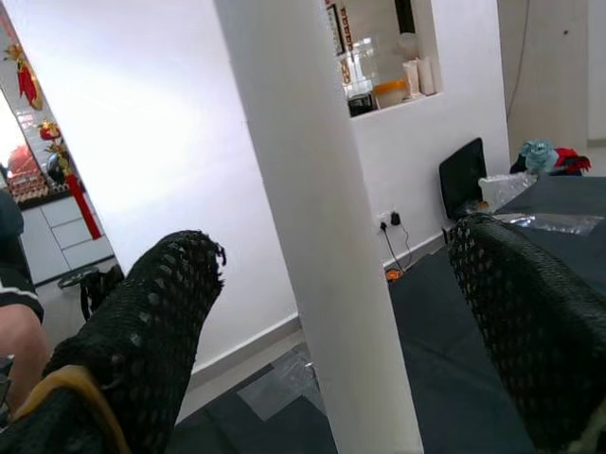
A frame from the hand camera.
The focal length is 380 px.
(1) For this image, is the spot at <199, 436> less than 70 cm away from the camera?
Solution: Yes
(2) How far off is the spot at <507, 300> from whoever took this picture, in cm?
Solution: 7.2 cm
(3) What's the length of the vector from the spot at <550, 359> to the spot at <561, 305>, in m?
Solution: 0.009 m
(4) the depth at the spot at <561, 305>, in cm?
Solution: 6.2 cm
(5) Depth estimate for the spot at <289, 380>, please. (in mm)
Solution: 396 mm
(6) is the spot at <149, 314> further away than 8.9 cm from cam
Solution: No
